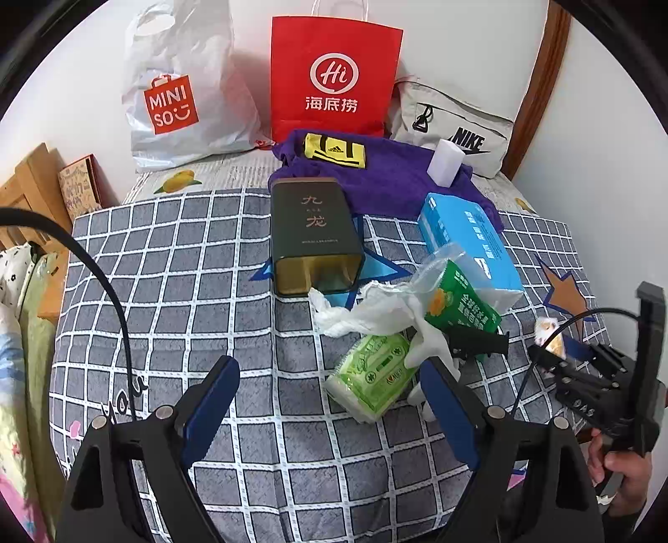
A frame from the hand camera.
closer one? point x=375, y=148 / point x=314, y=282 -> point x=314, y=282
camera to point x=274, y=292 distance pls
Report lengths in centimeters. A rough figure will do. Spell it out. -> twenty-five centimetres
Can you tell me whether point x=468, y=401 or point x=322, y=410 is closer to the camera? -> point x=468, y=401
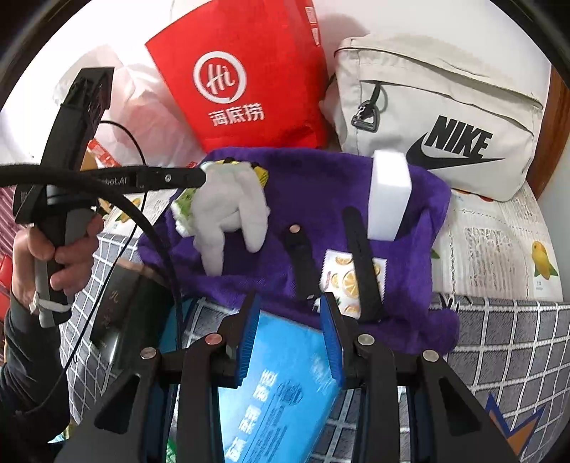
camera to point x=401, y=268 distance pls
Report lengths in centimeters. A rough figure will do. Spell it out. -> nineteen centimetres
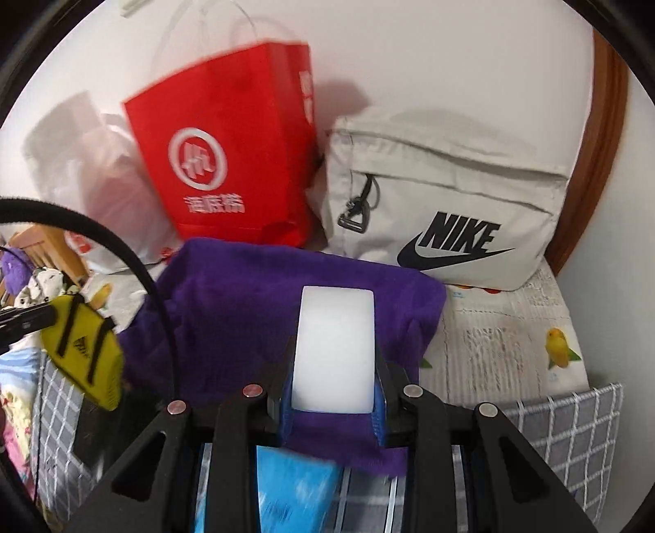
camera to point x=424, y=379 distance pls
Report lengths in centimeters. A rough figure will do. Spell it out. -> twenty-three centimetres
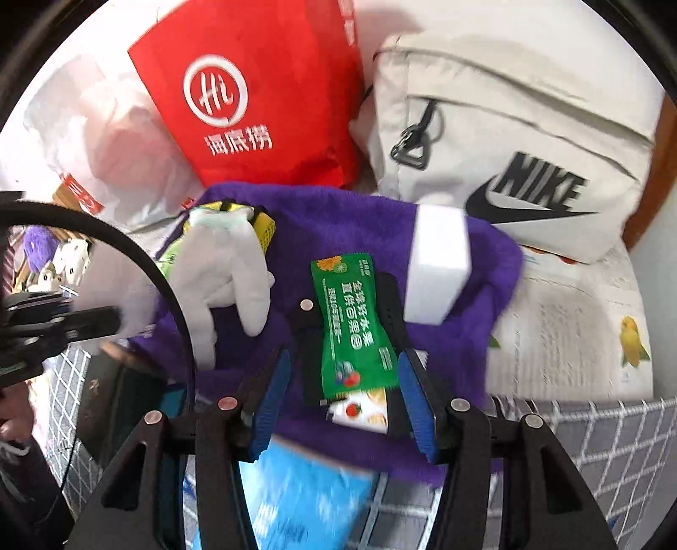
camera to point x=302, y=97 distance pls
Report lengths in centimeters. A rough figure will do. Spell it out. -> eighteen centimetres
